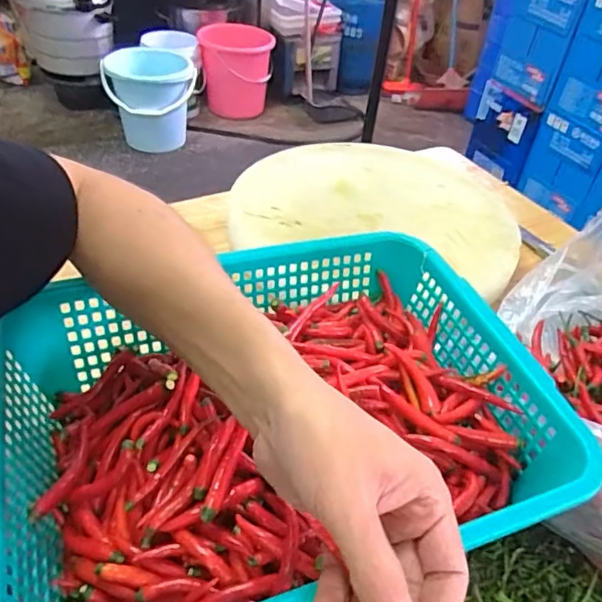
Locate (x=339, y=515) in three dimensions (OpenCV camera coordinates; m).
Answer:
(0.017, 0.096, 0.243)

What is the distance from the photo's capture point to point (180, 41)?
2.552 metres

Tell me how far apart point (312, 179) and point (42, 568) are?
0.573 meters

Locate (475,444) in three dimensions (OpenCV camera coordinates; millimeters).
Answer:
(136, 112, 422)

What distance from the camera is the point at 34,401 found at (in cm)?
43.1

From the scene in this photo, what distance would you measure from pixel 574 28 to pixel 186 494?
1.477 m

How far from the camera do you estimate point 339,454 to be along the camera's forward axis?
0.829 feet

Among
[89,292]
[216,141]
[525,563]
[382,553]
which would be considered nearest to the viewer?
[382,553]

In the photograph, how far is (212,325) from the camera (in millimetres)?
319

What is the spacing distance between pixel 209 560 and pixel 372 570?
0.126m

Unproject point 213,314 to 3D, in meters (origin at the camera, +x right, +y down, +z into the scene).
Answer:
(-0.050, 0.008, 0.320)

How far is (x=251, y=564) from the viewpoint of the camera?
32.4cm

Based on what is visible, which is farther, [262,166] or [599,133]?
[599,133]

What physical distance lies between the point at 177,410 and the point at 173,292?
4.06 inches

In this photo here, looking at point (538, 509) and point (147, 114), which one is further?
point (147, 114)

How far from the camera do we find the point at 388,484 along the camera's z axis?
0.264m

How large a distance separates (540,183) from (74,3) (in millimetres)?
1970

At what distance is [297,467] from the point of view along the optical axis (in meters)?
0.261

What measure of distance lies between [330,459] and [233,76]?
8.617ft

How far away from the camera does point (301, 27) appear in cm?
259.3

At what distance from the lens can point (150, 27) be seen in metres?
2.569

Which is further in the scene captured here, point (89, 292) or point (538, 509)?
point (89, 292)

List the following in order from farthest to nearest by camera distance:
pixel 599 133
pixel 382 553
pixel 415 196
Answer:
pixel 599 133
pixel 415 196
pixel 382 553
